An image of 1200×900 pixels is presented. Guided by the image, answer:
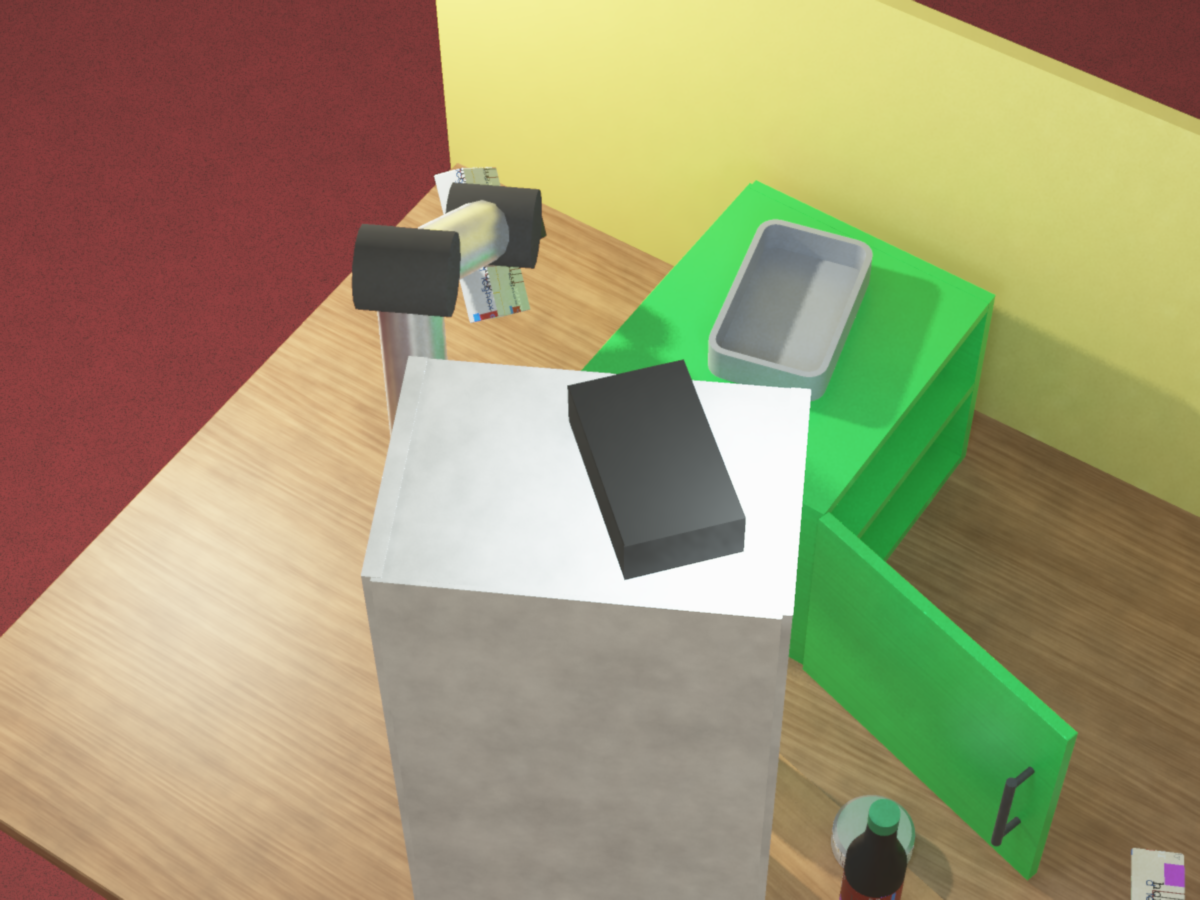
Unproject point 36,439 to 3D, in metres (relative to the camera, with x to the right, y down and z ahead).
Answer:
(-0.892, -0.017, 3.686)

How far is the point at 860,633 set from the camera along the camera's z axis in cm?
239.6

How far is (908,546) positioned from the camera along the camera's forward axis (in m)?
2.658

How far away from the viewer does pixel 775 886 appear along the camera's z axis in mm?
2400

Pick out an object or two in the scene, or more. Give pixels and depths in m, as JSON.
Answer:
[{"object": "bottle", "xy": [876, 857], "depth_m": 2.226}, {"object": "box", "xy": [656, 469], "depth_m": 1.715}]

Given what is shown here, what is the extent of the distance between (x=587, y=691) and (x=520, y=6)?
1183 mm

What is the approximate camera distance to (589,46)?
2720 mm

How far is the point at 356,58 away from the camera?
420.9 cm

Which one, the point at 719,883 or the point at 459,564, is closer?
the point at 459,564

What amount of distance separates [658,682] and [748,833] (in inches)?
9.39

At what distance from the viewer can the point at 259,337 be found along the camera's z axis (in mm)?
3809

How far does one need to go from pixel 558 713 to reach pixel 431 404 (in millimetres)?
263

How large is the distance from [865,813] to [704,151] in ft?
2.657

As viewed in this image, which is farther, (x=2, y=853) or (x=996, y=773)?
(x=2, y=853)

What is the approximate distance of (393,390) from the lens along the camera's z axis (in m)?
2.139

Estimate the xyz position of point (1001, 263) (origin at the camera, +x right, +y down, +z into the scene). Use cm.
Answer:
(44.4, -20.6, 257.2)

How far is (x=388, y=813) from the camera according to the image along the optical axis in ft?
8.062

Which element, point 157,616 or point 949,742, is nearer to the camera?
point 949,742
